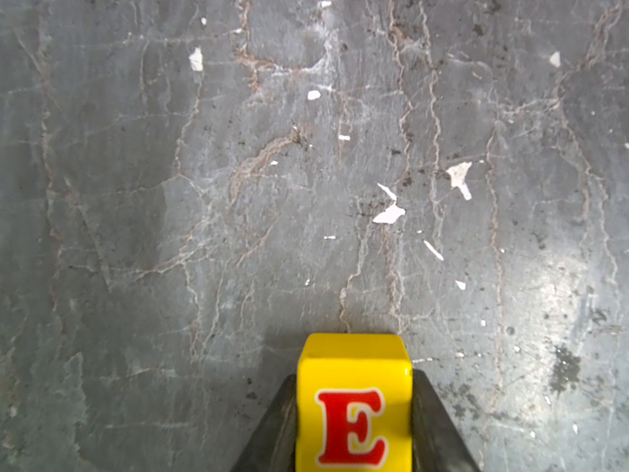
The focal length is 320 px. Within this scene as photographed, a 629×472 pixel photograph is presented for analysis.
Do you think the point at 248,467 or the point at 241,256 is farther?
the point at 241,256

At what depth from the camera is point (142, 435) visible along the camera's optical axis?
4.14 inches

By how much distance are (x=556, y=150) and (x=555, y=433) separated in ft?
0.261

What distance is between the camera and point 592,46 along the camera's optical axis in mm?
83

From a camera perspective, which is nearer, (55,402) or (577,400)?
(577,400)

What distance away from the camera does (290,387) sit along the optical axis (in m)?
0.089

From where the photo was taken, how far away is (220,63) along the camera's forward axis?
0.098m

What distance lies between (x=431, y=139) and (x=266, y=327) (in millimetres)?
73

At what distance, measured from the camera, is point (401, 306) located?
9.4 cm

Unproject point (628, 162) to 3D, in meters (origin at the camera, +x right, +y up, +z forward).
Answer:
(0.096, 0.021, 0.083)

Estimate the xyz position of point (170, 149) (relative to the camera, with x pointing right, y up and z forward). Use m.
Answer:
(-0.043, 0.025, 0.101)

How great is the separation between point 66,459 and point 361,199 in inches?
4.49

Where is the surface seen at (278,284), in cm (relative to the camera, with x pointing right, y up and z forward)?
(-1.0, -1.3, 9.8)

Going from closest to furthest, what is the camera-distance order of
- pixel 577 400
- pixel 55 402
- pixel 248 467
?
pixel 248 467, pixel 577 400, pixel 55 402

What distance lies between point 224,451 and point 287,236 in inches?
2.47

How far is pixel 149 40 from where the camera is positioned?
10.1cm

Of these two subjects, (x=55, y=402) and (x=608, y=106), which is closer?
(x=608, y=106)

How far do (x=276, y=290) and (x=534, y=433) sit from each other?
0.087m

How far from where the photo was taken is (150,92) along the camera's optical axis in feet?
0.333

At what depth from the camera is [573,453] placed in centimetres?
8.9

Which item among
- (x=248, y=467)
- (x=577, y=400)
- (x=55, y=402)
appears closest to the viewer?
(x=248, y=467)

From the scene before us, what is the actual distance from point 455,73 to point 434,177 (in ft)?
0.100

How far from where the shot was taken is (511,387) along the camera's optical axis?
0.296 feet
